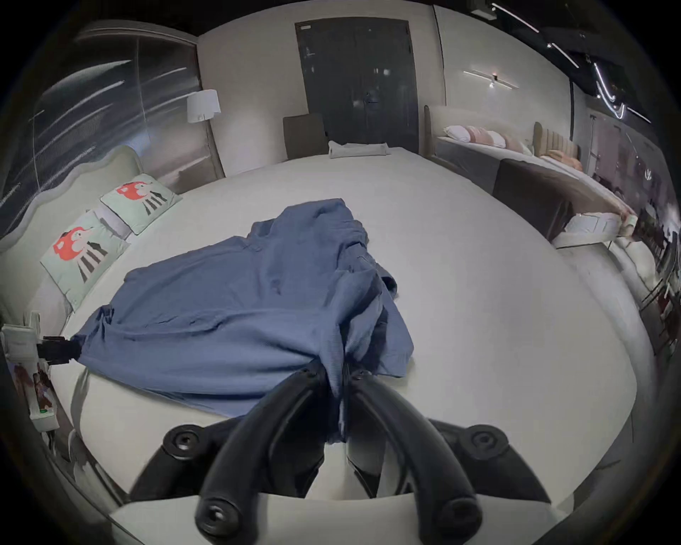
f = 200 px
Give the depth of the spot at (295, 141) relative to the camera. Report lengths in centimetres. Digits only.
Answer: 156.2
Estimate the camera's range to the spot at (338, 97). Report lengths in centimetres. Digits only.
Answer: 191.5
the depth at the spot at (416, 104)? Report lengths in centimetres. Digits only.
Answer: 196.4
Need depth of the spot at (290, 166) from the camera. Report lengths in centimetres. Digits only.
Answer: 91.0
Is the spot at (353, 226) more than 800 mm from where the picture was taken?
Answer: nope
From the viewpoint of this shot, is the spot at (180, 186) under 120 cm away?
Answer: nope
